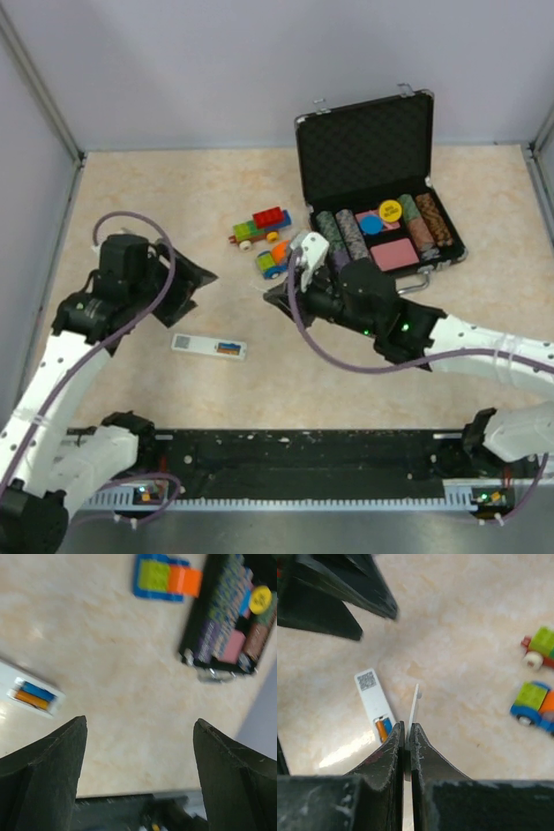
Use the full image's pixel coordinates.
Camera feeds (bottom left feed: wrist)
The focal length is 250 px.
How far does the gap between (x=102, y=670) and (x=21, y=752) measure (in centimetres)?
26.2

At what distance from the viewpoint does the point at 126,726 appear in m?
0.43

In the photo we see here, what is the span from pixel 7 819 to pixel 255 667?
64.4 centimetres

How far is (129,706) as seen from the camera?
412mm

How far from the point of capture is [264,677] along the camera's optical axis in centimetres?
78.8

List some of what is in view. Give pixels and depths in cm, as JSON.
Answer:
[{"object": "batteries", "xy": [32, 695], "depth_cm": 27.3}]

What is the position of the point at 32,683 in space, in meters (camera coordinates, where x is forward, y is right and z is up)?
(0.267, -0.114, 0.010)

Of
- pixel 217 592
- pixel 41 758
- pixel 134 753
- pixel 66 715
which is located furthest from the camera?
pixel 134 753

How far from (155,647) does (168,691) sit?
0.10m

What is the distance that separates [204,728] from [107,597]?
24.1 centimetres

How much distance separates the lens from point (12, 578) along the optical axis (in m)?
0.23

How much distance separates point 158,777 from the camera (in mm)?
569

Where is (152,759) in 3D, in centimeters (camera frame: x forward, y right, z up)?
(52.3, 2.9, -14.1)

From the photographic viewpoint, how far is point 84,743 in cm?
14.3

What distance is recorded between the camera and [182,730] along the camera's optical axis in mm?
560

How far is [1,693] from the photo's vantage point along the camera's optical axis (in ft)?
0.81

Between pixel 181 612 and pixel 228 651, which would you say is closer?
pixel 181 612

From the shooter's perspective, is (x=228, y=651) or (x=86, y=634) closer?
(x=86, y=634)
